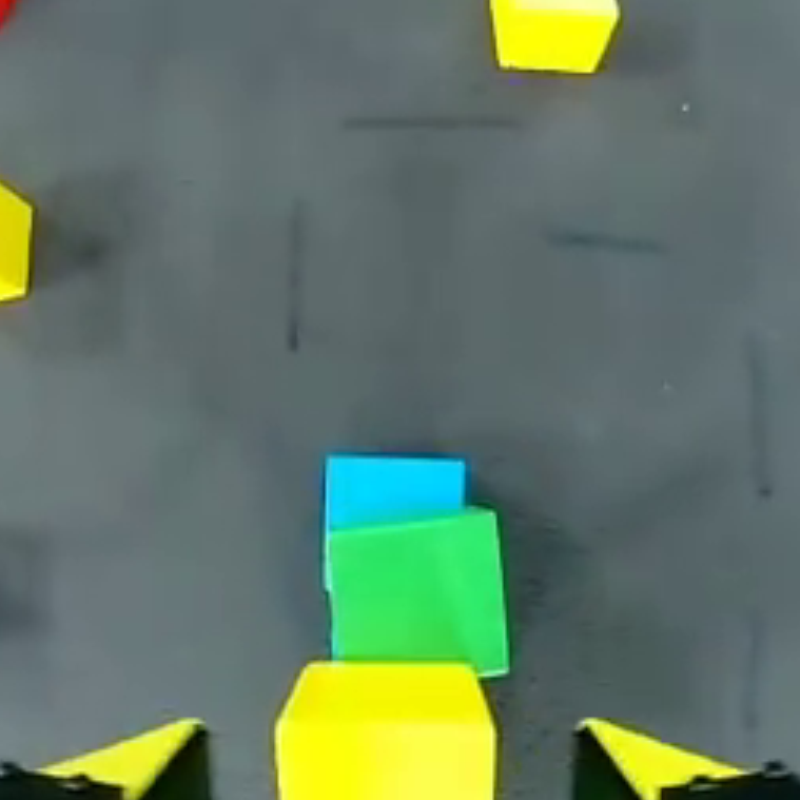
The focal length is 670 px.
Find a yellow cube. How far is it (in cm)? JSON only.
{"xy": [554, 1], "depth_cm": 14.0}
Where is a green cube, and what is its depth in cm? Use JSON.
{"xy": [418, 596], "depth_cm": 11.4}
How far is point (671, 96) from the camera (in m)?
0.167
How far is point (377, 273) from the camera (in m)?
0.169
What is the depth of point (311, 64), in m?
0.167
